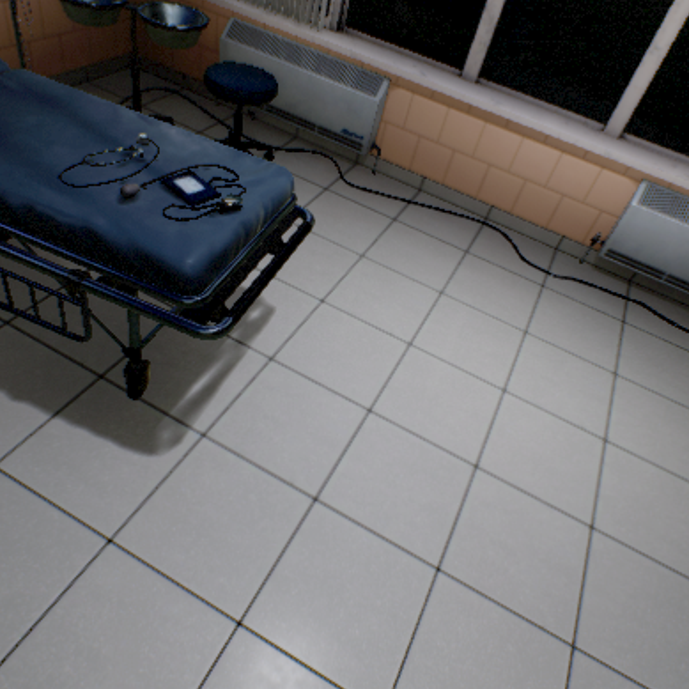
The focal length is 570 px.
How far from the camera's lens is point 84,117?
6.91 ft

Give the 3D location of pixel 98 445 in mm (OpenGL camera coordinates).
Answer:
(-906, -368, -2093)

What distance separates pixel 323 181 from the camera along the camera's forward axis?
12.3 feet

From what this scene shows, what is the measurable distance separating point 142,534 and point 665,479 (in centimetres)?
220

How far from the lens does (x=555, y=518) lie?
90.0 inches

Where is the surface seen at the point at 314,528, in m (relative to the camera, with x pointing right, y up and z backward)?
(-0.11, -0.65, -2.04)

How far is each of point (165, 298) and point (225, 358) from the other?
2.77ft

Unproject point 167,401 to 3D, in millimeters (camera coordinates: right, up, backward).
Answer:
(-715, -225, -2290)

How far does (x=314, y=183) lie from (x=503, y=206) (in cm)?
127

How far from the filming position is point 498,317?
3116 millimetres

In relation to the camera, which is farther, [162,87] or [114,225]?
[162,87]

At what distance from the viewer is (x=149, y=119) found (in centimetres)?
217

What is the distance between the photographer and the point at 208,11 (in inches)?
152

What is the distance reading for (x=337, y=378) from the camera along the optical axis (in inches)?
101

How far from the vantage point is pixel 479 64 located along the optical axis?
3438mm

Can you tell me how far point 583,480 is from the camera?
2.45m

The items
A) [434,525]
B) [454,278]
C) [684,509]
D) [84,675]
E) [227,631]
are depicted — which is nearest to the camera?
[84,675]

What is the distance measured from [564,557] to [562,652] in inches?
13.8

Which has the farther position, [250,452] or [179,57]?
[179,57]

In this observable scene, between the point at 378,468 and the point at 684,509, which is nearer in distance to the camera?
the point at 378,468

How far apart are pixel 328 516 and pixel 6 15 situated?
3.46 metres

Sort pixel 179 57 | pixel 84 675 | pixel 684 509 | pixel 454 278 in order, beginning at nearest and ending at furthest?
pixel 84 675 → pixel 684 509 → pixel 454 278 → pixel 179 57

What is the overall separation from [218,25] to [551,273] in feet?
9.30
